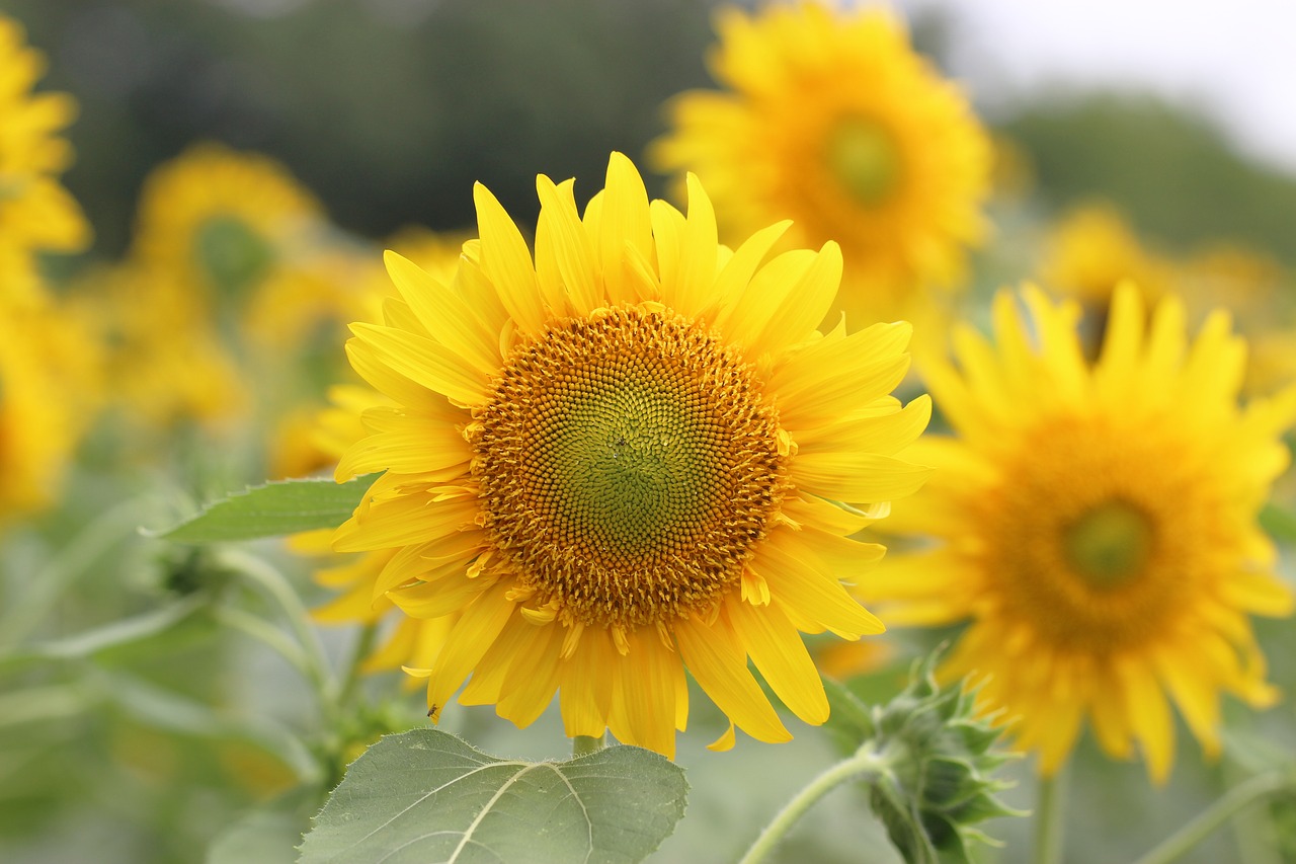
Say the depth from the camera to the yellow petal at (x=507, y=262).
46.2 centimetres.
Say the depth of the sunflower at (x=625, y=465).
47.4 centimetres.
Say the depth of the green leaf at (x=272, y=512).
46.9 centimetres.
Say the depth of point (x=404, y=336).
45.0 centimetres.
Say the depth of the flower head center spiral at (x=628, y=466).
47.4 centimetres.
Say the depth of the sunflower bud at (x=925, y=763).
47.8 centimetres.
